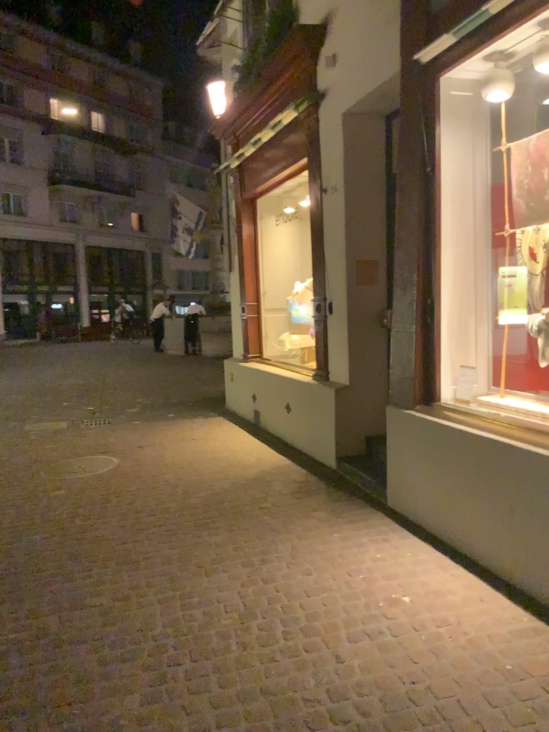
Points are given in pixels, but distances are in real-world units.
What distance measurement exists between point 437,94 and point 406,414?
1.98 metres

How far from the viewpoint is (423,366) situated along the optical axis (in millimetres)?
3910

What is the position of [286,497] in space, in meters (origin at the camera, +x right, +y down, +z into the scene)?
(0.09, 1.03, 4.45)

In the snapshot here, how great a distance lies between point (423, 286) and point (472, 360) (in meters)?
0.56

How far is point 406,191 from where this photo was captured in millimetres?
3855

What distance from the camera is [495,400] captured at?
3.57 metres

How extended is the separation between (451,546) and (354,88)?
3.31m

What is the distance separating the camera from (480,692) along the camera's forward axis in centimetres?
220

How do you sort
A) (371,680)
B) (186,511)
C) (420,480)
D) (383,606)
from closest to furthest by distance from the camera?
1. (371,680)
2. (383,606)
3. (420,480)
4. (186,511)

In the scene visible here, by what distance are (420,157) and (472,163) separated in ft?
1.03

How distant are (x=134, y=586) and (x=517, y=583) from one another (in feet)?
6.37

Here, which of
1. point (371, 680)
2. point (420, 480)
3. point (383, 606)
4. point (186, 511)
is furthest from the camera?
point (186, 511)

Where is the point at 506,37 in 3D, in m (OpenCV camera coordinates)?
(1.15, -1.59, 2.99)

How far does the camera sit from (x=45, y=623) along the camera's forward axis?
2.90 m

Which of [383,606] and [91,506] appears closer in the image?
[383,606]

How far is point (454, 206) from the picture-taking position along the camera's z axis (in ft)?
12.3

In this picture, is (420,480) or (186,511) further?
(186,511)

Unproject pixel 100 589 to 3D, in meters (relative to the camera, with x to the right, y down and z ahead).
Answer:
(-0.92, 1.22, 3.20)

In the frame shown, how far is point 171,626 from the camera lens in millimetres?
2793

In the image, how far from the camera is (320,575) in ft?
10.4

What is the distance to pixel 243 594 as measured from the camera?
3029 mm

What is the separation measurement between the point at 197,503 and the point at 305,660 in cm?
209
